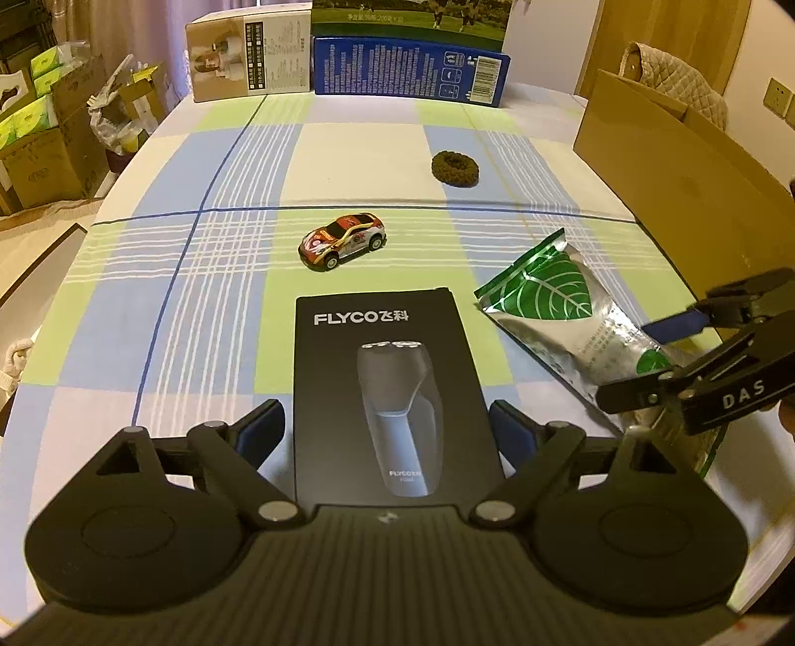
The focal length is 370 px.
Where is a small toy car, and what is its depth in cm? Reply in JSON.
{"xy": [343, 238], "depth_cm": 24.9}
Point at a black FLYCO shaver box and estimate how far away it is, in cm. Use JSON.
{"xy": [387, 358], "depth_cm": 14.5}
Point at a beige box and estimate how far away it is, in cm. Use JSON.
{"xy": [248, 54], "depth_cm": 39.6}
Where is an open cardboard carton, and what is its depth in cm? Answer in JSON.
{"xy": [670, 149], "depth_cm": 26.6}
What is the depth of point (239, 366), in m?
0.199
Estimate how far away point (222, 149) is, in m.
0.350
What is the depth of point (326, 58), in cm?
41.6
